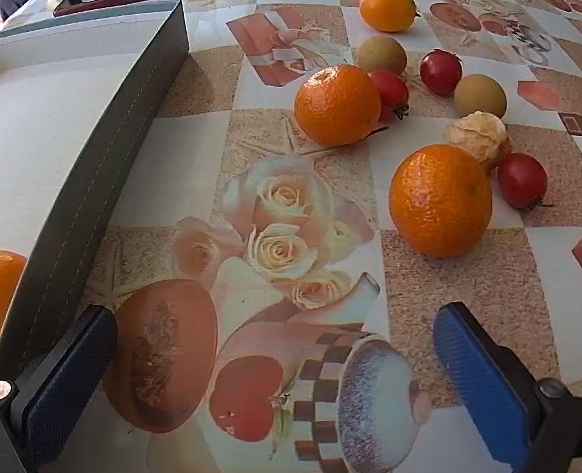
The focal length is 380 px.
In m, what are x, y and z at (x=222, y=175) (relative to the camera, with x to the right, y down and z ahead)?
(-0.028, -0.024, 0.150)

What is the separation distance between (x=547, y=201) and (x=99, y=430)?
19.5 cm

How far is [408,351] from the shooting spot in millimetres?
111

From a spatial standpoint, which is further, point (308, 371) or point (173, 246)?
point (173, 246)

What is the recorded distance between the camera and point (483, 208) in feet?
0.364

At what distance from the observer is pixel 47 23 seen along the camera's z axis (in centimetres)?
19.2

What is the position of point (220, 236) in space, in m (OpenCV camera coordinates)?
(-0.025, 0.000, 0.135)

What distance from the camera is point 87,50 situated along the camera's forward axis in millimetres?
208

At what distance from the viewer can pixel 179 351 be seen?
11.2 cm

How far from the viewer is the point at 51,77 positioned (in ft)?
0.655

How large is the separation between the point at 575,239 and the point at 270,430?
142 millimetres

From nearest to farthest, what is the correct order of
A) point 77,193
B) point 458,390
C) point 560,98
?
point 458,390
point 77,193
point 560,98

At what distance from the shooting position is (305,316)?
11.9 centimetres

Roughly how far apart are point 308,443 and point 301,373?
0.022 metres

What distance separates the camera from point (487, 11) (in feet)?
0.817

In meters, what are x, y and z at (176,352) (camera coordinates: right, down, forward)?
(-0.036, 0.037, 0.112)

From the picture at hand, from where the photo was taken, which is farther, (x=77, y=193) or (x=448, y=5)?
(x=448, y=5)

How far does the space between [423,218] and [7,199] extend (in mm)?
180

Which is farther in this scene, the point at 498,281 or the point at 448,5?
the point at 448,5

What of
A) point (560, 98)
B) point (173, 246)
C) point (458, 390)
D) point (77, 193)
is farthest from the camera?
point (560, 98)

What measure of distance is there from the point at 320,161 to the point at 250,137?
0.034 m

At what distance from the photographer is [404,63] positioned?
17.7 centimetres

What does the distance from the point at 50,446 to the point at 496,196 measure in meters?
0.174
